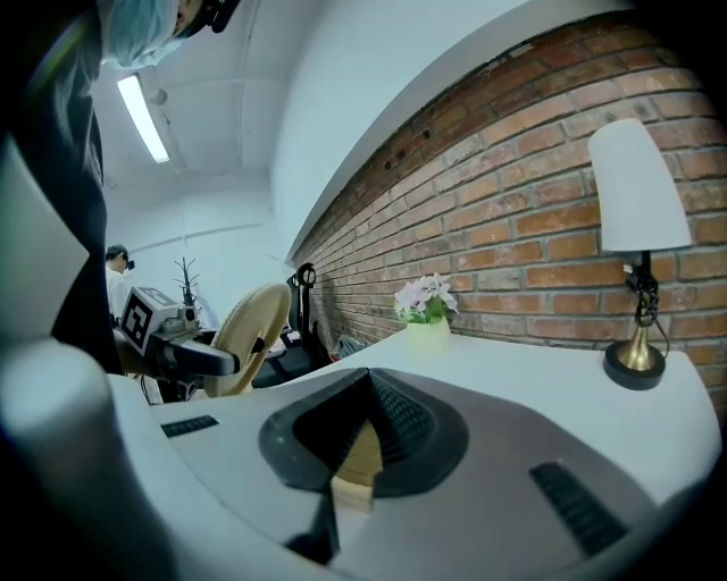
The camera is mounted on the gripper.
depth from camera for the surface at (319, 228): approximately 130.5 cm
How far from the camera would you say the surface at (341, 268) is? approximately 113.0 cm
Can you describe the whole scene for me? This is a wide, fisheye view of an indoor room with a white table set along a brick wall, holding a lamp and a pot of pale flowers. On the left, a person in dark clothing and a face mask stands close by, near a gripper device with a black-and-white marker and a round tan object. Another person and a black office chair are in the background, under a ceiling light.
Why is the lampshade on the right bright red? It isn't red; the lampshade is white.
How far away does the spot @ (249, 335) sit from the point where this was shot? approximately 20.2 cm
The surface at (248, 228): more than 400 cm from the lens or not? no
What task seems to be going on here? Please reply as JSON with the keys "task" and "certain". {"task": "handling a round tan object with a hand-held or robotic gripper near a white table", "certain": false}
